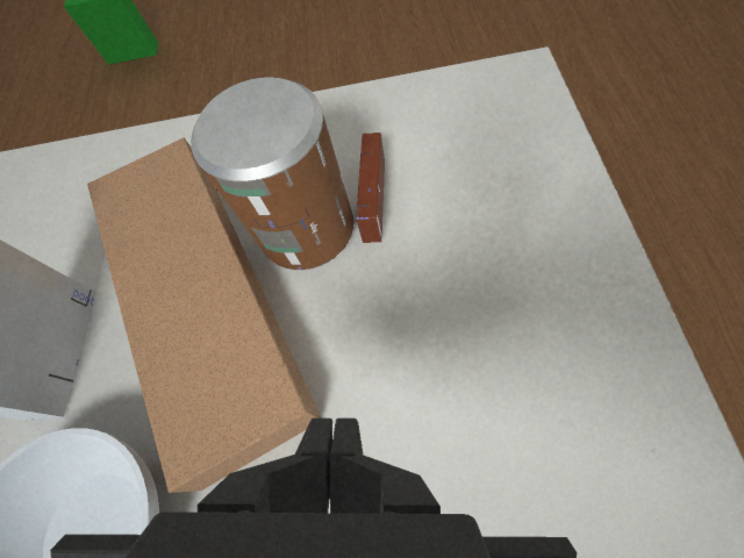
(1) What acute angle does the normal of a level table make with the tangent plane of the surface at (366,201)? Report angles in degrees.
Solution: 90
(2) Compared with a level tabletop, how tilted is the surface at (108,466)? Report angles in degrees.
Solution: 44
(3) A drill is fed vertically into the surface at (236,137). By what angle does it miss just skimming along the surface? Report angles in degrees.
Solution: 90
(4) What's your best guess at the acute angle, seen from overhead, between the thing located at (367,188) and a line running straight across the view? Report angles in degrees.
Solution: 87
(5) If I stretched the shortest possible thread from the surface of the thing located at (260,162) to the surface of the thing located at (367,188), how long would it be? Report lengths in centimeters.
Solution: 0.7
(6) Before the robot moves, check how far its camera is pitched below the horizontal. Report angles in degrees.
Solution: 64
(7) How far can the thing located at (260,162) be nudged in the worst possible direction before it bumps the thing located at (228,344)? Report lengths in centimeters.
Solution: 1.3
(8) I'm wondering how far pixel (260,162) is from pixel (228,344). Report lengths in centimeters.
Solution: 11.0
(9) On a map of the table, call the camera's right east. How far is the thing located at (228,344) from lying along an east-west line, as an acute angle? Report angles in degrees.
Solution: 61
